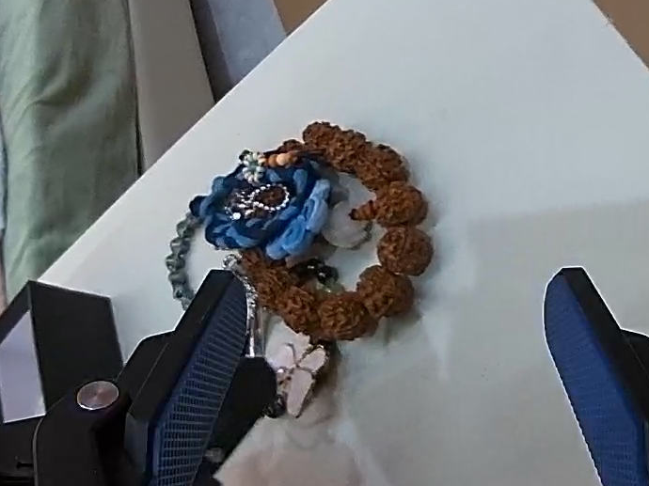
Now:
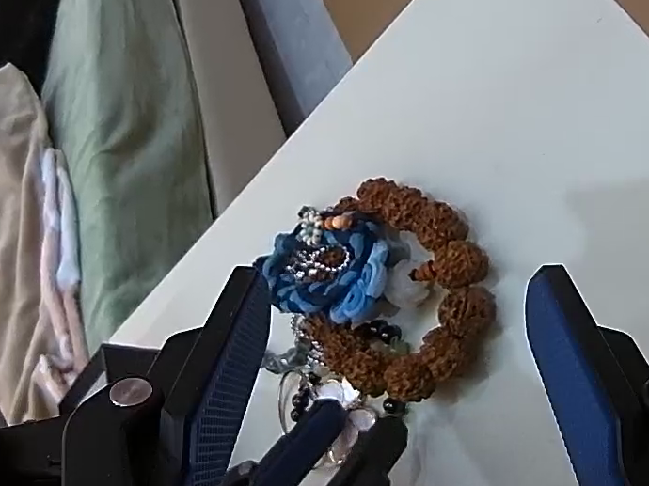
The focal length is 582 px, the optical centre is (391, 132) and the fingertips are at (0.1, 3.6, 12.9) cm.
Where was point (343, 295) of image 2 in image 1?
[282, 230]
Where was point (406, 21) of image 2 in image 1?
out of view
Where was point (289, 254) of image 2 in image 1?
[227, 194]
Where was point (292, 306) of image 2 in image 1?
[228, 242]
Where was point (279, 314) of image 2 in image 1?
[210, 257]
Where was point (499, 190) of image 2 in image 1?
[445, 137]
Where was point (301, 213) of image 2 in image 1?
[242, 156]
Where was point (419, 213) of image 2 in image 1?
[363, 154]
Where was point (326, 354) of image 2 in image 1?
[261, 290]
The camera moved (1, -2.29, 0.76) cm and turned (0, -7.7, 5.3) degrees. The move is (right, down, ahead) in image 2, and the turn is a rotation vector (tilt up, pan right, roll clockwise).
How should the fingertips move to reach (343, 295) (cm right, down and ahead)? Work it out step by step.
Match in image 1: (282, 230)
Lens distortion: small
With the camera's turn undone = (282, 230) rotated by (0, 7.7, -5.3) degrees = (371, 234)
Parallax in y = 234 - 295 = -61 px
Pixels from centre = 234 - 132 = 102 px
Depth = (focal length * move down - pixels from centre * move ahead) / parallax = (582 * (-2.29) - 102 * 0.76) / (-61) = (-1332.78 - 77.52) / (-61) = -1410.3 / (-61) = 23.1 cm
Right of the camera ≈ -2.0 cm
Down from the camera ≈ 6.7 cm
Offset = (right, down, depth) - fingertips = (-2.0, 6.7, 23.1) - (0.1, 3.6, 12.9) = (-2.1, 3.1, 10.2) cm
Is that point where the fingertips would close? no
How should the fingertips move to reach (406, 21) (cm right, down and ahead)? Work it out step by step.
Match in image 1: out of view, so can't triangulate
Estimated depth ≈ 27.3 cm
Right of the camera = (x - centre x) * depth / focal length = (406 - 391) * 27.3 / 582 = 0.7 cm
Down from the camera = (y - centre y) * depth / focal length = (21 - 132) * 27.3 / 582 = -5.2 cm
Offset = (right, down, depth) - fingertips = (0.7, -5.2, 27.3) - (0.1, 3.6, 12.9) = (0.6, -8.8, 14.4) cm
Is that point where the fingertips would close? no
